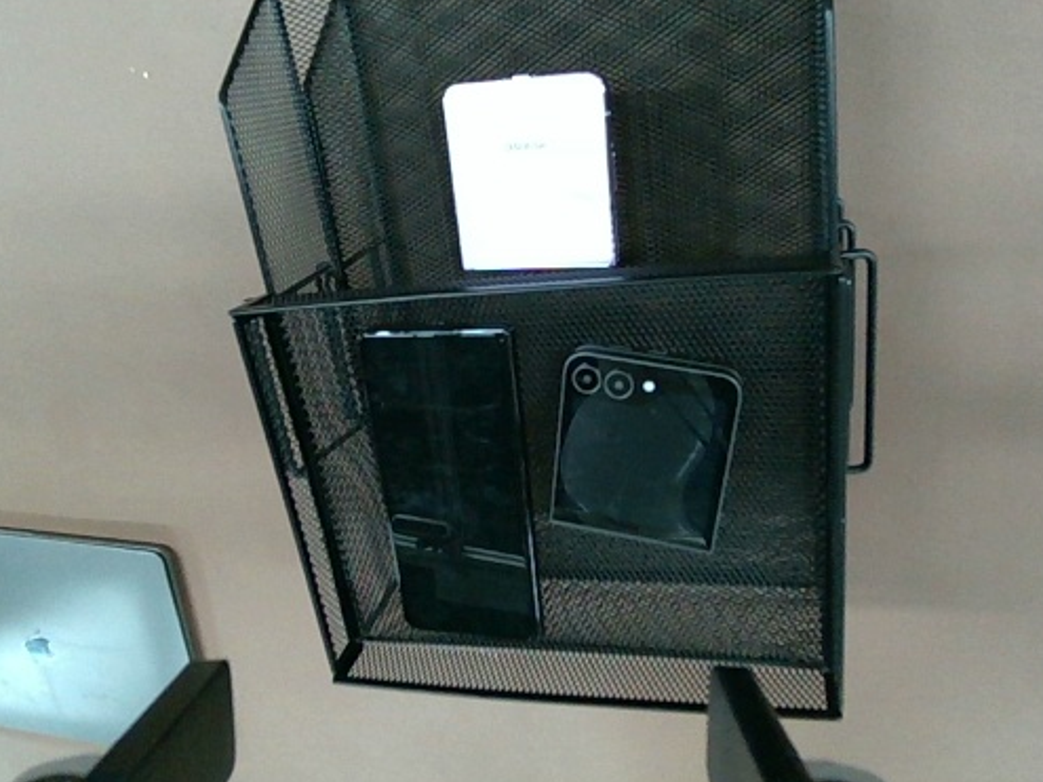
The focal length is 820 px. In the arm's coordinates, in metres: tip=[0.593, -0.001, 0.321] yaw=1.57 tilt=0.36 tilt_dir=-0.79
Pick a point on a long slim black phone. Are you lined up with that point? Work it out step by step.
Long slim black phone: pixel (451, 477)
Where the gripper would land: (614, 383)
Error right in the picture ≈ -0.072 m
Error up in the picture ≈ -0.053 m
Picture right, in the arm's axes = (cos(yaw), sin(yaw)) = (cos(1.57), sin(1.57)) = (0.001, 1.000)
Picture up, in the arm's axes = (-sin(yaw), cos(yaw)) = (-1.000, 0.001)
Move = error right × picture right + error up × picture up = -0.072 × (0.001, 1.000) + (-0.053) × (-1.000, 0.001) = (0.053, -0.072) m
New position = tip + move = (0.593, -0.001) + (0.053, -0.072) = (0.646, -0.073) m
Length of the move = √(0.053² + (-0.072)²) = 0.089 m
Lined up (within 0.02 m)? 0.089 ≥ 0.02, so no
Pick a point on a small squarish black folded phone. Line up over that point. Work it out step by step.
Small squarish black folded phone: pixel (641, 445)
Where the gripper would land: (614, 383)
Error right in the picture ≈ 0.012 m
Error up in the picture ≈ -0.027 m
Picture right, in the arm's axes = (cos(yaw), sin(yaw)) = (cos(1.57), sin(1.57)) = (0.001, 1.000)
Picture up, in the arm's axes = (-sin(yaw), cos(yaw)) = (-1.000, 0.001)
Move = error right × picture right + error up × picture up = 0.012 × (0.001, 1.000) + (-0.027) × (-1.000, 0.001) = (0.027, 0.012) m
New position = tip + move = (0.593, -0.001) + (0.027, 0.012) = (0.620, 0.011) m
Length of the move = √(0.027² + 0.012²) = 0.030 m
Lined up before the move (within 0.02 m)? 0.030 ≥ 0.02, so no
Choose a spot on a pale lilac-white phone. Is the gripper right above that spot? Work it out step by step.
Pale lilac-white phone: pixel (529, 171)
Where the gripper would land: (614, 383)
Error right in the picture ≈ -0.046 m
Error up in the picture ≈ 0.076 m
Picture right, in the arm's axes = (cos(yaw), sin(yaw)) = (cos(1.57), sin(1.57)) = (0.001, 1.000)
Picture up, in the arm's axes = (-sin(yaw), cos(yaw)) = (-1.000, 0.001)
Move = error right × picture right + error up × picture up = -0.046 × (0.001, 1.000) + 0.076 × (-1.000, 0.001) = (-0.076, -0.046) m
New position = tip + move = (0.593, -0.001) + (-0.076, -0.046) = (0.517, -0.047) m
Length of the move = √((-0.076)² + (-0.046)²) = 0.089 m
Lined up (within 0.02 m)? 0.089 ≥ 0.02, so no
